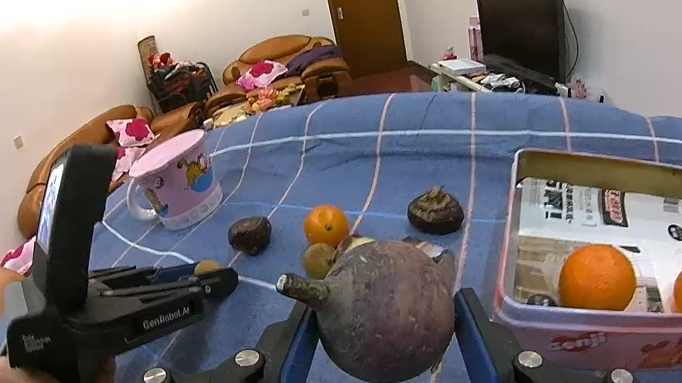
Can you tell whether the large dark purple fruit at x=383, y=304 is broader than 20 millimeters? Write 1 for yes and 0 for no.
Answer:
1
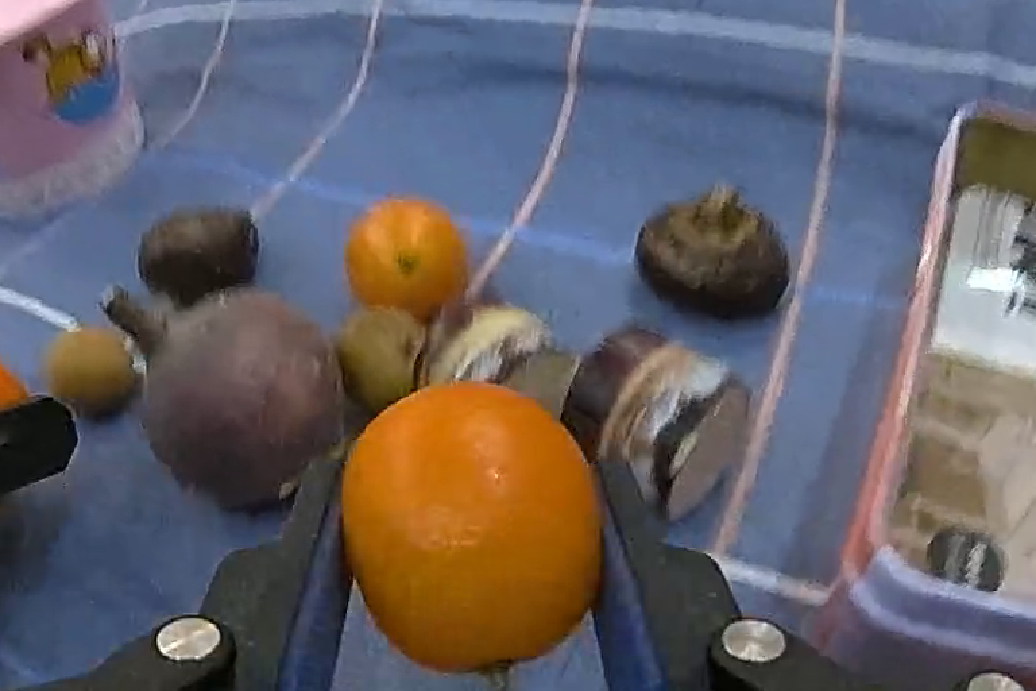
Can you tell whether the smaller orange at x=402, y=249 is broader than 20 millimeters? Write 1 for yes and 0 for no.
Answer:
1
